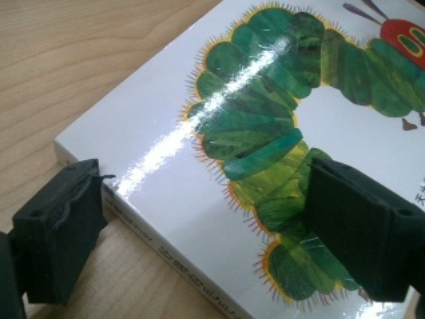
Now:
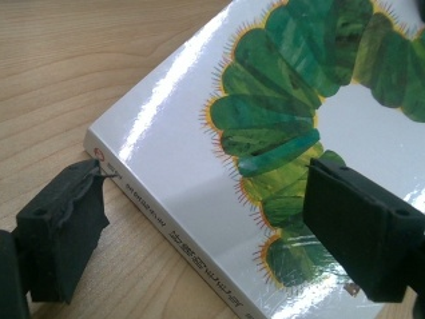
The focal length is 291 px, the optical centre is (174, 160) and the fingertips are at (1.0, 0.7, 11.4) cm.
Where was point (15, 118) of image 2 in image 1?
out of view
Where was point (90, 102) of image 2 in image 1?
[79, 92]
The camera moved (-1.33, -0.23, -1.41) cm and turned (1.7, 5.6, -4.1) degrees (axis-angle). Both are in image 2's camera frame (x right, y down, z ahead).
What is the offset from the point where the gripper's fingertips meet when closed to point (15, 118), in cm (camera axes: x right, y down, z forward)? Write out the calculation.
Match in image 1: out of view, so can't triangulate
Depth by eye ≈ 12.8 cm
Right of the camera = (x − centre x) × depth / focal length = (15 − 174) × 12.8 / 291 = -7.0 cm
Down from the camera = (y − centre y) × depth / focal length = (118 − 160) × 12.8 / 291 = -1.8 cm
Offset = (right, down, depth) − fingertips = (-7.0, -1.8, 12.8) − (1.0, 0.7, 11.4) = (-8.0, -2.5, 1.4) cm
Between the fingers? no
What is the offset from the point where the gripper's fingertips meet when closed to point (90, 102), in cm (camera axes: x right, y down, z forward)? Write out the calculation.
Match in image 1: (79, 92)
Lens distortion: small
With the camera's turn undone = (79, 92) rotated by (-1.7, -5.6, 4.1) degrees = (52, 91)
Disparity in x = 52 − 90 = -38 px
Pixels from centre = 52 − 174 = -122 px
Depth = (focal length × move right − pixels from centre × move ahead) / disparity = (291 × (-1.33) − (-122) × (-1.41)) / (-38) = (-387.03 − 172.02) / (-38) = -559.05 / (-38) = 14.7 cm
Right of the camera = (x − centre x) × depth / focal length = (90 − 174) × 14.7 / 291 = -4.2 cm
Down from the camera = (y − centre y) × depth / focal length = (102 − 160) × 14.7 / 291 = -2.9 cm
Offset = (right, down, depth) − fingertips = (-4.2, -2.9, 14.7) − (1.0, 0.7, 11.4) = (-5.2, -3.6, 3.3) cm
Between the fingers? no
